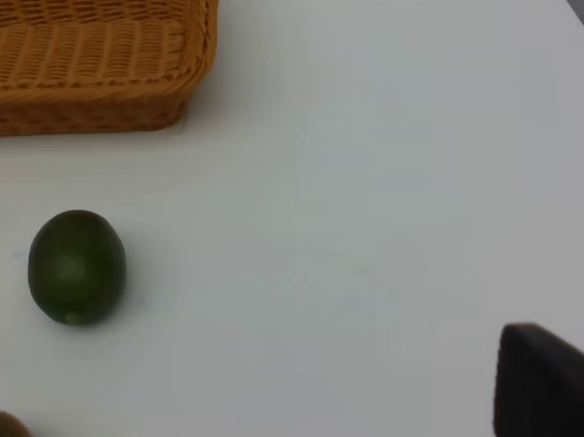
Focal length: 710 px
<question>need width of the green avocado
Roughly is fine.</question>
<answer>around 6 centimetres</answer>
